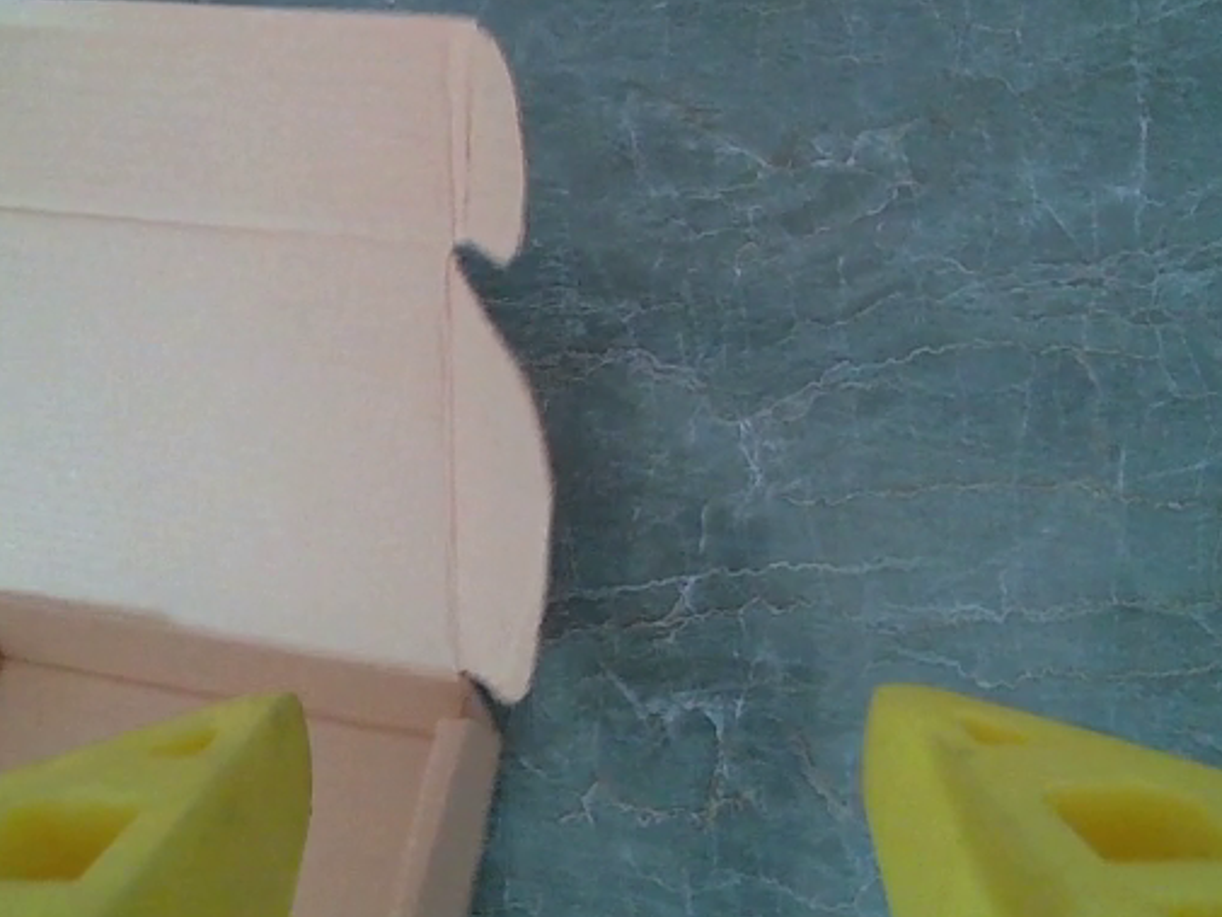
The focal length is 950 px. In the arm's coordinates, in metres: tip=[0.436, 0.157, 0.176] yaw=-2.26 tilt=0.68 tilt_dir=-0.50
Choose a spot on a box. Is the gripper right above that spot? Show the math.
Box: at (158, 376)
Going straight down, the gripper lands at: (672, 639)
Error right in the picture ≈ -0.100 m
Error up in the picture ≈ 0.056 m
Picture right, in the arm's axes = (cos(yaw), sin(yaw)) = (cos(-2.26), sin(-2.26)) = (-0.636, -0.772)
Picture up, in the arm's axes = (-sin(yaw), cos(yaw)) = (0.772, -0.636)
Move = error right * picture right + error up * picture up = -0.100 * (-0.636, -0.772) + 0.056 * (0.772, -0.636) = (0.107, 0.042) m
Target = tip + move = (0.436, 0.157) + (0.107, 0.042) = (0.543, 0.199) m
Distance to move = sqrt(0.107^2 + 0.042^2) = 0.115 m
Lined up (within 0.02 m)? 0.115 >= 0.02, so no
